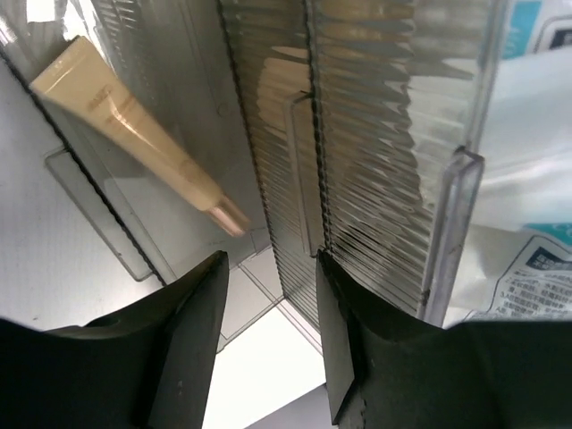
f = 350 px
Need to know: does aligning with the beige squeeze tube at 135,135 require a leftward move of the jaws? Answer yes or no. Yes.
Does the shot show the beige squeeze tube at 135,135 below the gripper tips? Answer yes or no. No.
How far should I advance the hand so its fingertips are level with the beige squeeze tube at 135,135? Close to 1.8 inches.
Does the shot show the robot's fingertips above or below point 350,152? In the shot, the robot's fingertips are below point 350,152.
